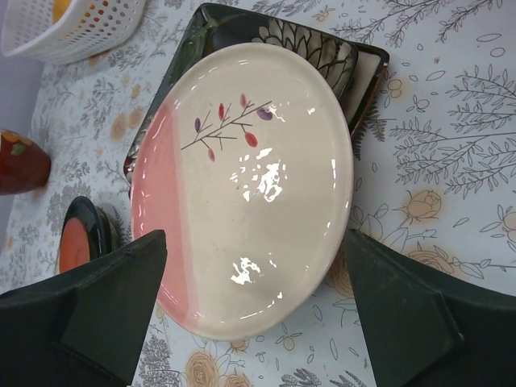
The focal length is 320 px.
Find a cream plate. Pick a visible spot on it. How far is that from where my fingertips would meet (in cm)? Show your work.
Where the fingertips would meet: at (255, 237), depth ~ 14.9 cm
Cream plate: at (244, 169), depth ~ 21.9 cm
Ahead = object depth - fingertip depth = 21.9 - 14.9 = 7.0 cm
Right of the fingertips ~ -0.8 cm
Down from the fingertips ~ -3.8 cm
Straight-line distance = sqrt(ahead**2 + right**2 + down**2) = sqrt(7.0**2 + (-0.8)**2 + (-3.8)**2) = 8.0 cm
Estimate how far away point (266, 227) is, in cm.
20.1
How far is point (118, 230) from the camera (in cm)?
38.9
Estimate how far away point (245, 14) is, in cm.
26.2
